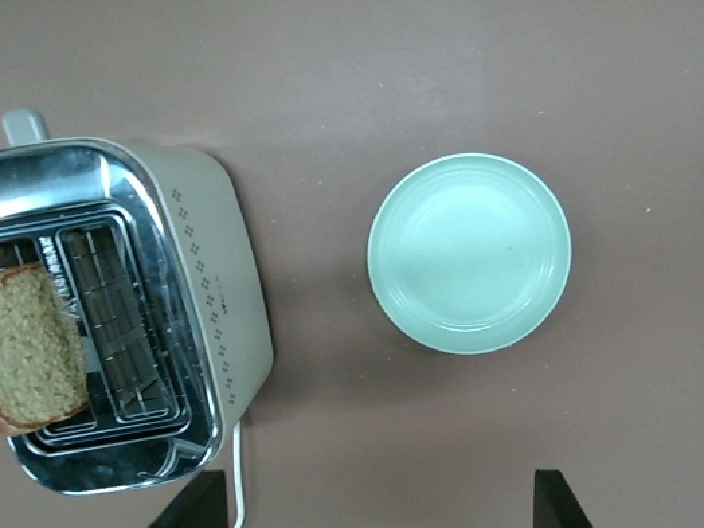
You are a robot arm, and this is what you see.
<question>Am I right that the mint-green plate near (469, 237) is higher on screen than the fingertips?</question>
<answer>yes</answer>
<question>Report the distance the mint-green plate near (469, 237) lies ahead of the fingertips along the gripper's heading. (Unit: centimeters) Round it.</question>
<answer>37 centimeters</answer>
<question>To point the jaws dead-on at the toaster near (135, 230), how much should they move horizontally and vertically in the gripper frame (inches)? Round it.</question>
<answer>7 inches to the left; 3 inches up</answer>
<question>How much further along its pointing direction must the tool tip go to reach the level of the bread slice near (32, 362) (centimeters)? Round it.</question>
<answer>18 centimeters</answer>
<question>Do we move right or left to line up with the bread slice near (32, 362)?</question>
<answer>left</answer>
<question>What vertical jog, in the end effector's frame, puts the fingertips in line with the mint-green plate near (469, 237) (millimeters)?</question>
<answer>77 millimeters up</answer>
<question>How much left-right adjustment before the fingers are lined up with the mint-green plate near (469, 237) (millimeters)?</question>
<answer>64 millimeters to the right</answer>
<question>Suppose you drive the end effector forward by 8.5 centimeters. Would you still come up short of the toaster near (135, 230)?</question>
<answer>yes</answer>
